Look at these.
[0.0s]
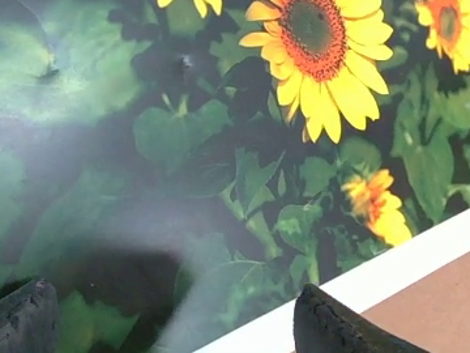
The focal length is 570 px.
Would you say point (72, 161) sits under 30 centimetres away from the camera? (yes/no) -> yes
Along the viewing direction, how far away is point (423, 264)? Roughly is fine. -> 23 centimetres
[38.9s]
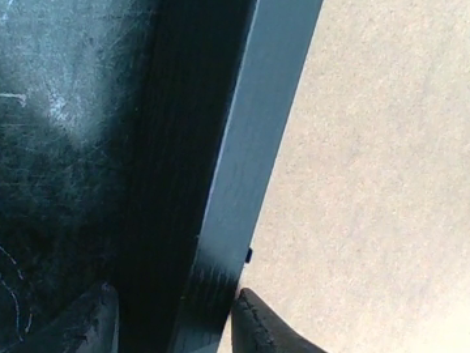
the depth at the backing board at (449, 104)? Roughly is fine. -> 19 centimetres
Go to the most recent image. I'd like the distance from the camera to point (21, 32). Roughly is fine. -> 10 centimetres
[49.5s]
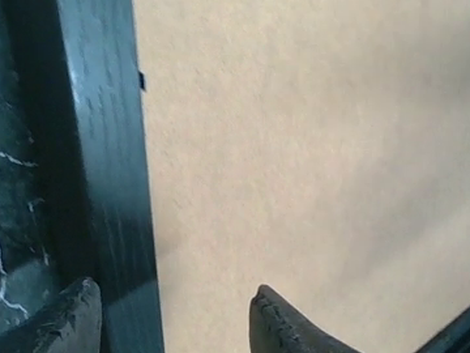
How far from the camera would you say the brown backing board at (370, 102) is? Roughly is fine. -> 21 centimetres
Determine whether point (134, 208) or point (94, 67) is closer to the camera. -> point (94, 67)
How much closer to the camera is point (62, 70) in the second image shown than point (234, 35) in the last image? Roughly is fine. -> 5 centimetres
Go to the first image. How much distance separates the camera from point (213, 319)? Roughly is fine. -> 18 centimetres
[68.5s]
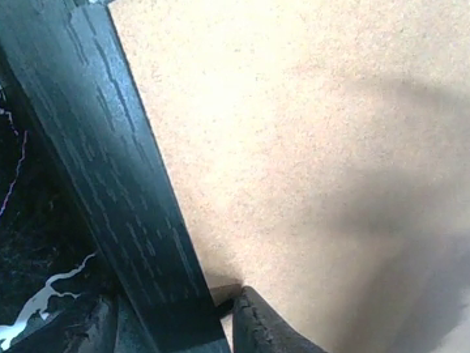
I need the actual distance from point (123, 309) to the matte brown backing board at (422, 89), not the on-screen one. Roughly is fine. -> 10 centimetres
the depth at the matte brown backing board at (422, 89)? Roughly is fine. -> 16 centimetres
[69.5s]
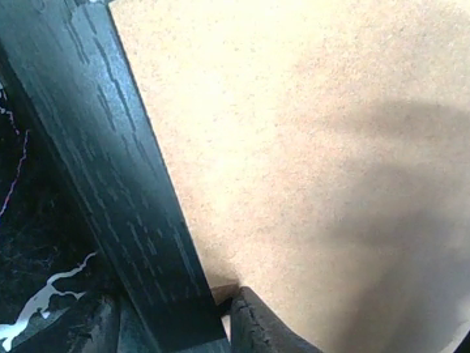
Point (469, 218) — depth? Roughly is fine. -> 20 centimetres
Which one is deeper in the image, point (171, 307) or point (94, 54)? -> point (171, 307)
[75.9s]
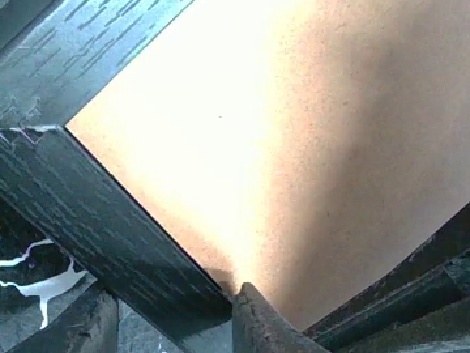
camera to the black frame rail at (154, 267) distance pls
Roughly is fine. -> 13 centimetres
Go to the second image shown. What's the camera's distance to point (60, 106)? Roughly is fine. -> 11 centimetres
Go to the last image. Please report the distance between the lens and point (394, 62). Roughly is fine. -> 15 centimetres
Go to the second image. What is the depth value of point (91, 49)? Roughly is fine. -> 11 centimetres
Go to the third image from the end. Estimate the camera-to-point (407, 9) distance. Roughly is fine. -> 14 centimetres
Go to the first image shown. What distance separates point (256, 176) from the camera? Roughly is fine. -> 19 centimetres
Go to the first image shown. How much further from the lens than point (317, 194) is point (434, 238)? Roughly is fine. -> 3 centimetres
